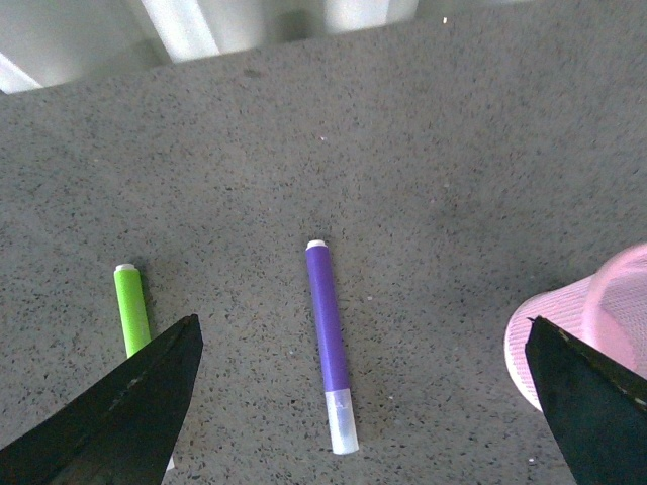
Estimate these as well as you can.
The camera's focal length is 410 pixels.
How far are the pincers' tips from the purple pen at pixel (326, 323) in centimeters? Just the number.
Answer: 15.9
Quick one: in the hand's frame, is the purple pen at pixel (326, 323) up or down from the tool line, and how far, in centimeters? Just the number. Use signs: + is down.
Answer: 10.1
